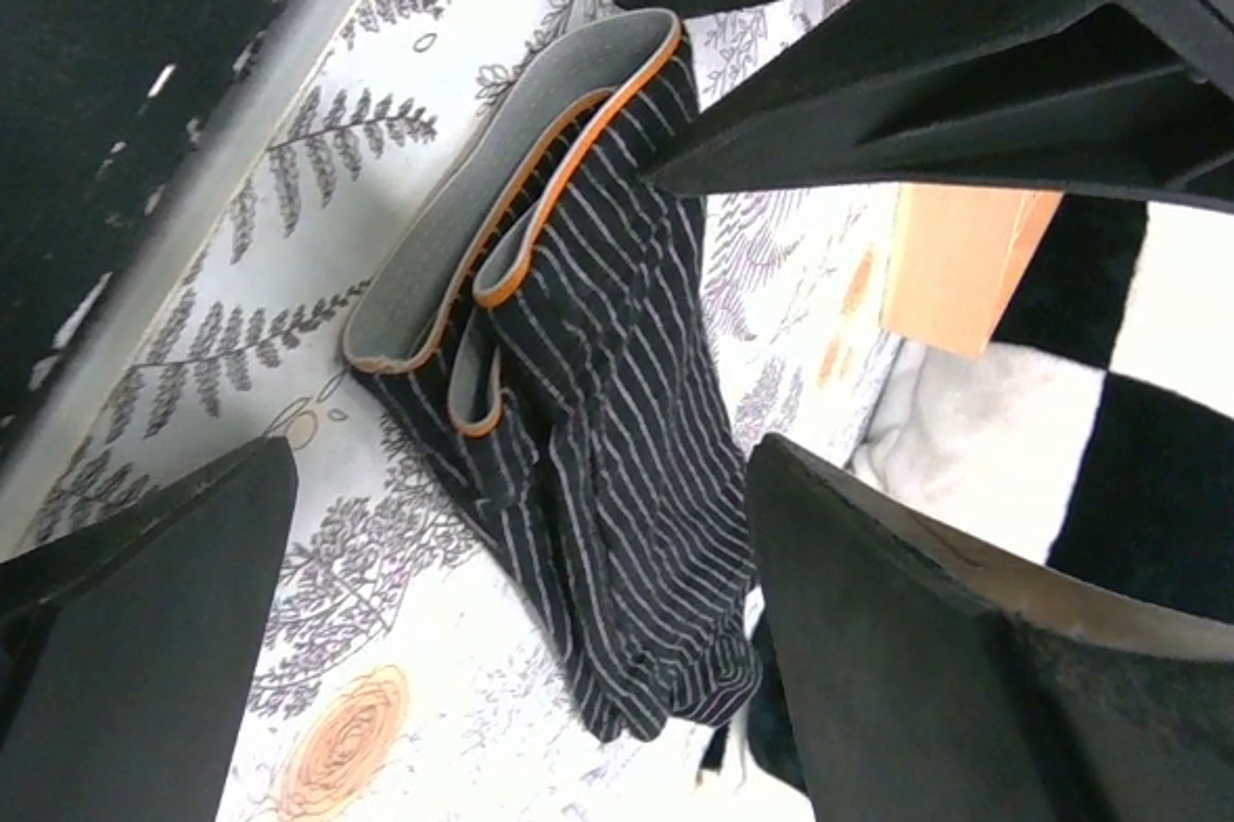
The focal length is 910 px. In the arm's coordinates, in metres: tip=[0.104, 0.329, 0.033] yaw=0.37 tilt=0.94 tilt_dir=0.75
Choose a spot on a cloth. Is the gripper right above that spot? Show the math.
Cloth: pixel (528, 344)
Going straight down, the gripper lands at: (458, 420)
Error right in the image ≈ 0.017 m
Error up in the image ≈ 0.008 m
Image right, in the arm's axes = (cos(yaw), sin(yaw)) = (cos(0.37), sin(0.37)) = (0.932, 0.362)
Image up, in the arm's axes = (-sin(yaw), cos(yaw)) = (-0.362, 0.932)
Move = error right × image right + error up × image up = 0.017 × (0.932, 0.362) + 0.008 × (-0.362, 0.932) = (0.013, 0.014) m
New position = tip + move = (0.104, 0.329) + (0.013, 0.014) = (0.117, 0.343) m
Length of the move = √(0.013² + 0.014²) = 0.019 m
Lined up (within 0.02 m)? 0.019 < 0.02, so yes
